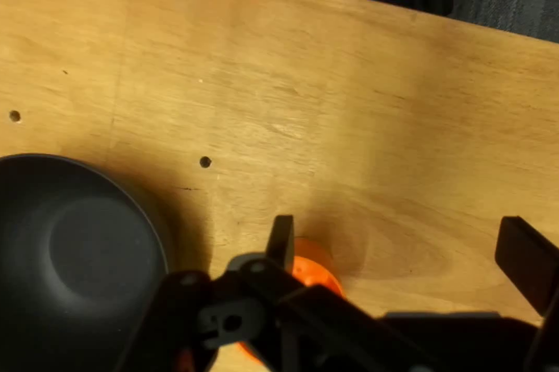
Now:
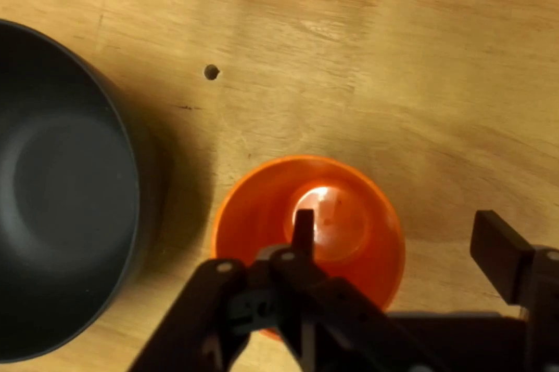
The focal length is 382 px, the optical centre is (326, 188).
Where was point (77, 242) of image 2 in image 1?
[106, 293]
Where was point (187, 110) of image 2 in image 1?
[187, 190]
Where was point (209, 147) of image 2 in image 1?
[206, 218]
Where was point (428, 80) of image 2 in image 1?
[367, 167]
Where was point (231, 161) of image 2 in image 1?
[224, 228]
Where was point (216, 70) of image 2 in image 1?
[208, 161]
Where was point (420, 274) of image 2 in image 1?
[366, 302]
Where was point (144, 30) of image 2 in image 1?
[149, 130]
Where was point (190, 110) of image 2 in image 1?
[190, 190]
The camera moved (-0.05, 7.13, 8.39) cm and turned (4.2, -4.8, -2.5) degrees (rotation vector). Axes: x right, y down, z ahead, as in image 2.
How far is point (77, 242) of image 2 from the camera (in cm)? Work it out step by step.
Same point in image 1: (106, 293)
Lens distortion: small
Corrected for the turn = (106, 293) rotated by (-4.2, 4.8, 2.5) degrees = (138, 310)
Shift in y = 310 - 242 = 68 px
Pixels from centre = 310 - 188 = 122 px
Depth = (focal length × move down - pixels from centre × move ahead) / shift = (382 × 7.13 - 122 × 8.39) / 68 = (2723.66 - 1023.58) / 68 = 1700.08 / 68 = 25.0 cm
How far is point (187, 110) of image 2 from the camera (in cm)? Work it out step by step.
Same point in image 1: (187, 190)
Lens distortion: small
Corrected for the turn = (187, 190) rotated by (-4.2, 4.8, 2.5) degrees = (221, 212)
Shift in y = 212 - 110 = 102 px
Pixels from centre = 212 - 188 = 24 px
Depth = (focal length × move down - pixels from centre × move ahead) / shift = (382 × 7.13 - 24 × 8.39) / 102 = (2723.66 - 201.36) / 102 = 2522.3 / 102 = 24.7 cm
